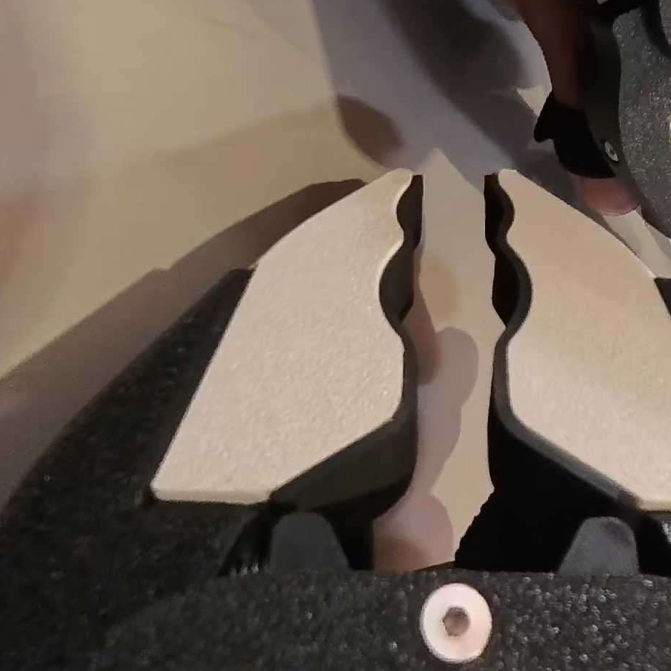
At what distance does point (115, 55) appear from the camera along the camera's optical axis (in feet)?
0.435

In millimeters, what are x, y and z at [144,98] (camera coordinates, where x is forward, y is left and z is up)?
(135, 41, 55)

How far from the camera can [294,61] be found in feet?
0.498

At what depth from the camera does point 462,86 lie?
17.7 centimetres

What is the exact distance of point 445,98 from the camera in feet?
0.569

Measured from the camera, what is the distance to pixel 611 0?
10.6 cm

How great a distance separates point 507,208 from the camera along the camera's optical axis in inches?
4.20

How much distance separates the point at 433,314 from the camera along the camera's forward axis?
0.162 metres

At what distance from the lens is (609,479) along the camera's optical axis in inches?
2.57

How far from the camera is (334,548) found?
6.5 cm
